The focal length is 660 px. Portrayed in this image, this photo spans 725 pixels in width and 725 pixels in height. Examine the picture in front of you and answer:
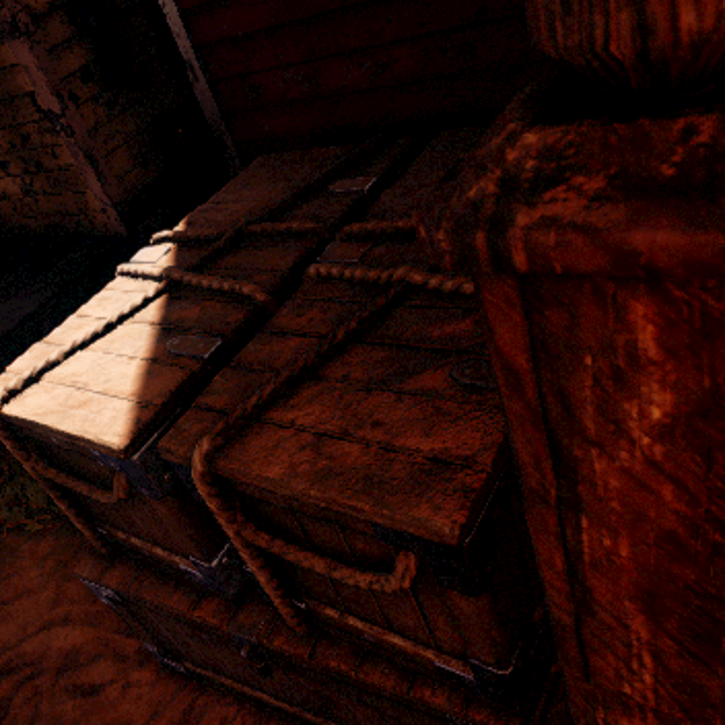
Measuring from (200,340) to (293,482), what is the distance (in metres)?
0.84

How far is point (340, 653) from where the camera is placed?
7.22 feet

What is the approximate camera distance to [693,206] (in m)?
0.51

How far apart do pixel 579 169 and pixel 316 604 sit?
193 centimetres

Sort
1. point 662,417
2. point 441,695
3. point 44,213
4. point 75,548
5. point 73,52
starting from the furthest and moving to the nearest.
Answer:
point 44,213, point 73,52, point 75,548, point 441,695, point 662,417

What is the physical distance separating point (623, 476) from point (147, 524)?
2.11 meters

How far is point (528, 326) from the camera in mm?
671

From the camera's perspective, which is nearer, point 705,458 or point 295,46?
point 705,458

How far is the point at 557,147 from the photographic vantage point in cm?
57

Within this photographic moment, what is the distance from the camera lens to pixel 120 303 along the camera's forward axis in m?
2.74

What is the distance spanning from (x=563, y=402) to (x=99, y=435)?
66.1 inches

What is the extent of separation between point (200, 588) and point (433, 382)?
4.71 feet

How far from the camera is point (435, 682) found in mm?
2034

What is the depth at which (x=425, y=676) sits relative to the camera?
2.05 meters

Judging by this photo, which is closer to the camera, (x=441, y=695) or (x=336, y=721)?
(x=441, y=695)

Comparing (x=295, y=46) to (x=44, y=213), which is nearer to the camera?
(x=295, y=46)

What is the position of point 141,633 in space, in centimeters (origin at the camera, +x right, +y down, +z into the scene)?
(-110, 134, 313)

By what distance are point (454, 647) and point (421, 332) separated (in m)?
0.90

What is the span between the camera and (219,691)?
125 inches

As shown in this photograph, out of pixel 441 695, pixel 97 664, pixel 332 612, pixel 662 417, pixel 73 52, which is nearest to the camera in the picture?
pixel 662 417

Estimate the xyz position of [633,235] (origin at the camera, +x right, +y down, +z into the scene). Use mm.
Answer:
(200, -93, 515)

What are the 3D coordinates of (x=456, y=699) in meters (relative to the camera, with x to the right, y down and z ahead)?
(0.28, 1.02, 1.98)

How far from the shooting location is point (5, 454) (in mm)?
5287
